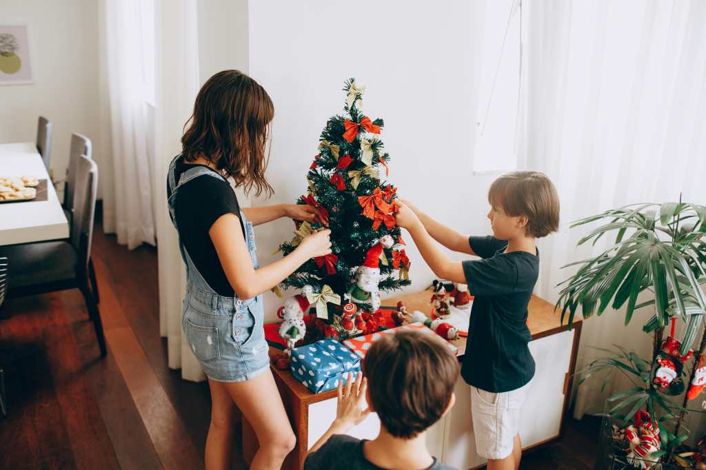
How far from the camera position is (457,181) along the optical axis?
2.61 metres

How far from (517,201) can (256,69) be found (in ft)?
3.20

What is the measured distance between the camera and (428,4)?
2.32 m

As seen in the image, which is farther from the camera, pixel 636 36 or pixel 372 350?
pixel 636 36

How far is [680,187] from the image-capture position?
2285 millimetres

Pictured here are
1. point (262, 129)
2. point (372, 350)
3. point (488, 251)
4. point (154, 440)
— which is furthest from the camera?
point (154, 440)

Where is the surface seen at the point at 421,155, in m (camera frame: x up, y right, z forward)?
(0.33, 0.28, 2.48)

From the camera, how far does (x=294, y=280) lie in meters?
2.01

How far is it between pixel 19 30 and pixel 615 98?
4.51 meters

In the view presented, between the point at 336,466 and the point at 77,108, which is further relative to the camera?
the point at 77,108

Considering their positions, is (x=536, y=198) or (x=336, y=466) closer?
(x=336, y=466)

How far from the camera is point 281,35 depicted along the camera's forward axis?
205 cm

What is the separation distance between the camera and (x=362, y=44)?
7.29 ft

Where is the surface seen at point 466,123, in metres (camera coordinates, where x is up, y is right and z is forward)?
(0.48, 0.48, 2.55)

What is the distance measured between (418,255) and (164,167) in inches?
47.0

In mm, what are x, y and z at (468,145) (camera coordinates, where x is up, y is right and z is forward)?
(385, 498, 2592)

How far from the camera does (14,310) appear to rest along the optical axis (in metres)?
3.42

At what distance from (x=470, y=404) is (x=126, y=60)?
343 centimetres

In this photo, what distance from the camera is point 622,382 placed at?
2604mm

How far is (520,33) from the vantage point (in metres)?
2.66

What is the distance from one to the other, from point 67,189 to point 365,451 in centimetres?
319

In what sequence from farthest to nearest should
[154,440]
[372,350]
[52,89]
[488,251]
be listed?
[52,89] > [154,440] > [488,251] > [372,350]

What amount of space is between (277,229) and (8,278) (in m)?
1.37
